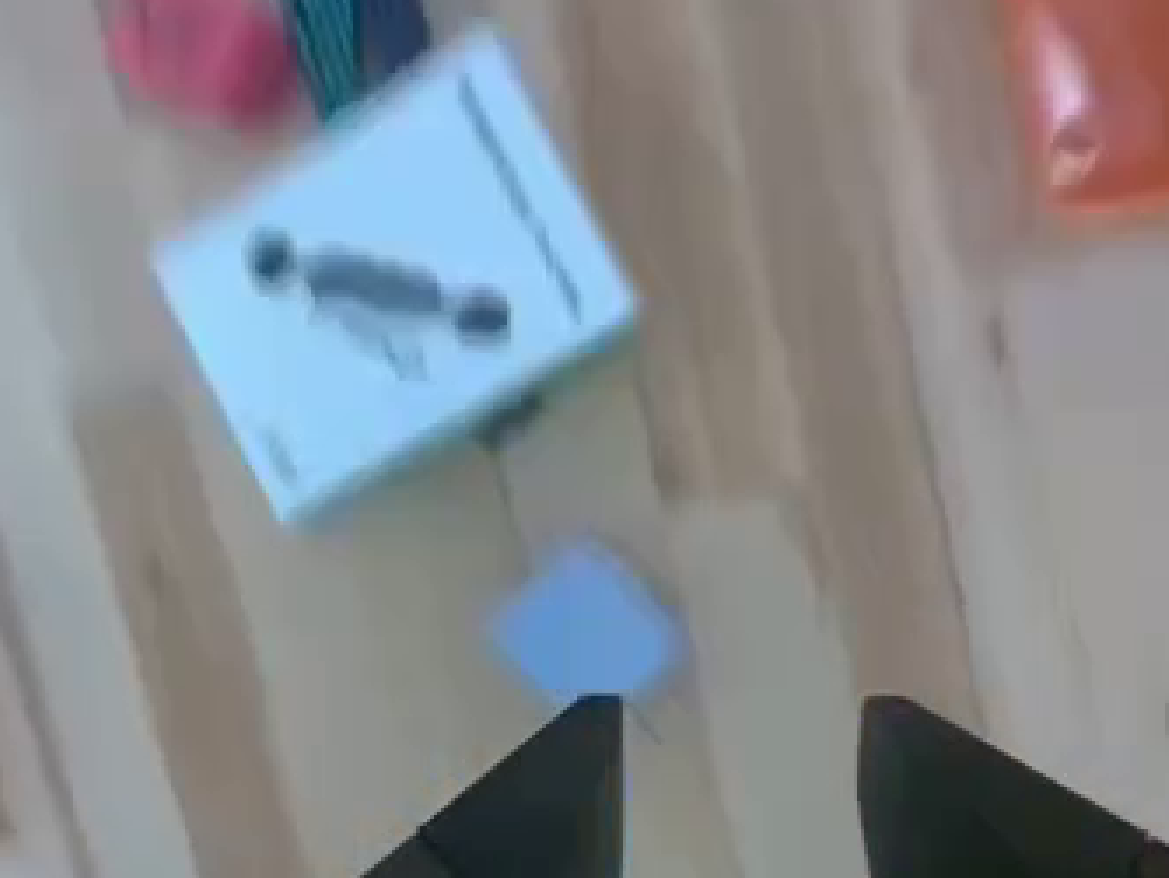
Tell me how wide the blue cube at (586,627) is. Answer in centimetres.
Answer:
About 4.6 centimetres.
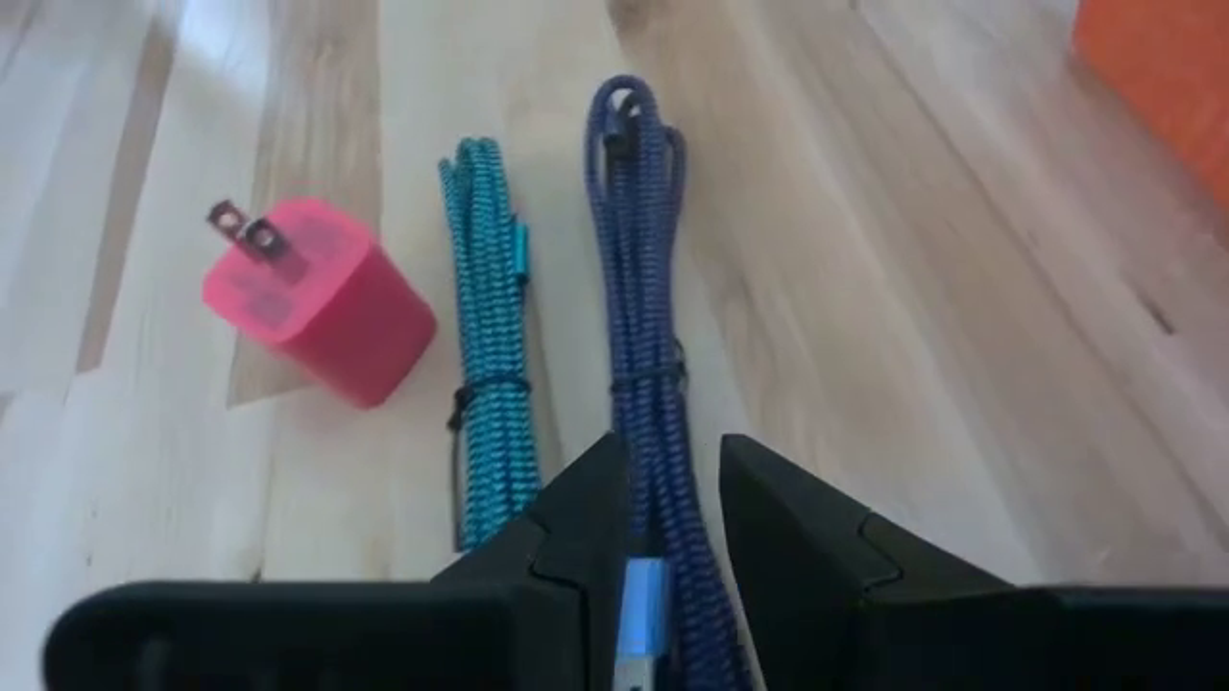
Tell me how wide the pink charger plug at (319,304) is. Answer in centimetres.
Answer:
About 3.4 centimetres.
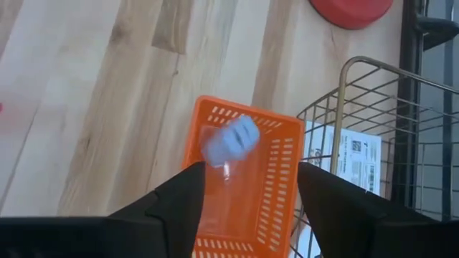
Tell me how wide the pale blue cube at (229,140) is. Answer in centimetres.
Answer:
About 3.8 centimetres.
